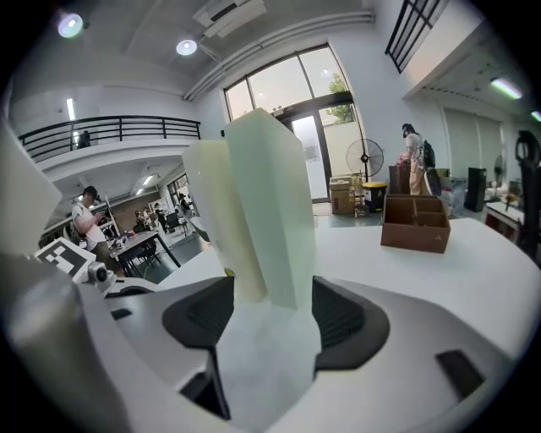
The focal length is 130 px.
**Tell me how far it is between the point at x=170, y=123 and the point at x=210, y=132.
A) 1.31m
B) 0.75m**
A

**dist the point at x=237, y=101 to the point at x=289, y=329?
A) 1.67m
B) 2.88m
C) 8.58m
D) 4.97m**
D

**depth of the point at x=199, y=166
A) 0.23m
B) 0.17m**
B

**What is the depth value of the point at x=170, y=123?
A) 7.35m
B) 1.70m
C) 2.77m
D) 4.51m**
C

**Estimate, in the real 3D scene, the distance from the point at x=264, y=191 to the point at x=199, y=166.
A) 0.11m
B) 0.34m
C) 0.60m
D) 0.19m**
A

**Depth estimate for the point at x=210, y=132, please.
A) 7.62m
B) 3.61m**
B

